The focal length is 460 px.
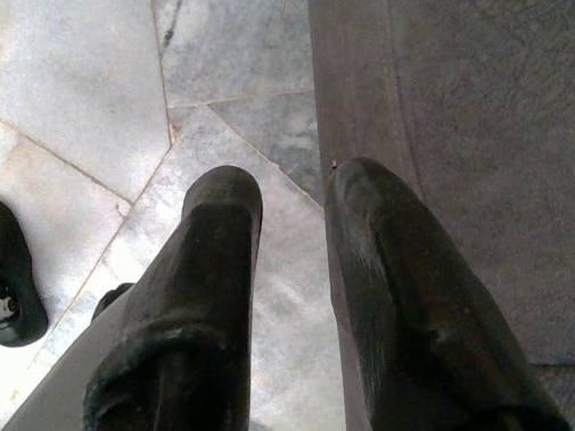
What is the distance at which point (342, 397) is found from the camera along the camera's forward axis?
64.0 cm

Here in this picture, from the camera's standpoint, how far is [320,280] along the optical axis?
625 millimetres

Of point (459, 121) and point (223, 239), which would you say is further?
point (459, 121)

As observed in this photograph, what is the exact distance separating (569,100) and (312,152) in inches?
16.74

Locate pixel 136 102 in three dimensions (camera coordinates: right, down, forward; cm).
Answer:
(-19.1, -14.2, 58.3)

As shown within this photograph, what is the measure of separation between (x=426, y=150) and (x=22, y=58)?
55.6cm

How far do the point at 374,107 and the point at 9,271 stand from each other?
0.550 m

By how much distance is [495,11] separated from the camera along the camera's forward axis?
19.0cm

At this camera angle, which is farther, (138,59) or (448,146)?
(138,59)

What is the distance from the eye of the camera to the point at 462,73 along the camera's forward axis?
196 millimetres

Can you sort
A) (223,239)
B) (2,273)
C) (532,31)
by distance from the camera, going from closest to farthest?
(223,239)
(532,31)
(2,273)

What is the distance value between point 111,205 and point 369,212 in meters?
0.579

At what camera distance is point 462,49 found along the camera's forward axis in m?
0.195

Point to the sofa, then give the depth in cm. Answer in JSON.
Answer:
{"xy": [510, 129], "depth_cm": 19.3}

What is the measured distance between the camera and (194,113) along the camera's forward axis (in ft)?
1.930

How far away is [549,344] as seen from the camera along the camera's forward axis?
7.68 inches

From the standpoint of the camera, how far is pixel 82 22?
56.6 centimetres

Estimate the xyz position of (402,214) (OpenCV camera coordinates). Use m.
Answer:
(0.018, 0.000, 0.073)
